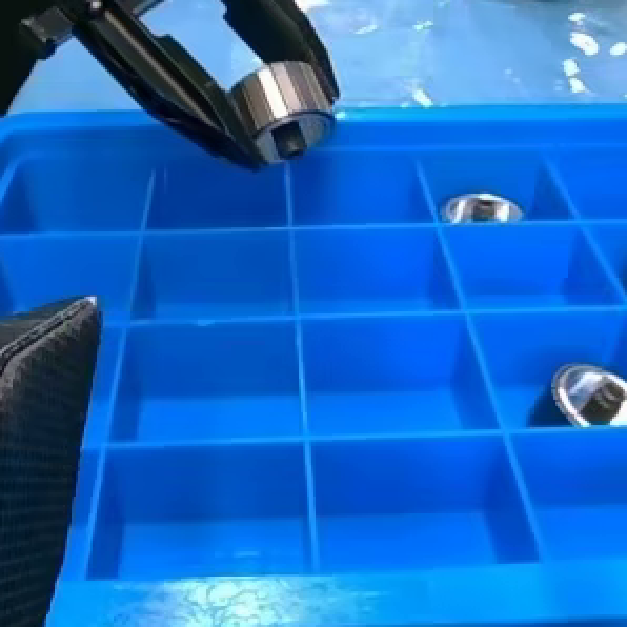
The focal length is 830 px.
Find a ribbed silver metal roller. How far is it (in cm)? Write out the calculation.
Pixel: (282, 102)
Edge pixels: (249, 129), (323, 85)
Size in pixels = sqrt((323 - 249)**2 + (129 - 85)**2) = 86 px
Physical size ~ 2.9 cm
Distance from the camera = focal length * physical size / size in pixels = 830 * 2.9 / 86 = 28.0 cm
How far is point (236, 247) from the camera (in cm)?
28.9
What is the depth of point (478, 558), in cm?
22.0
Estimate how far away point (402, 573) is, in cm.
17.4
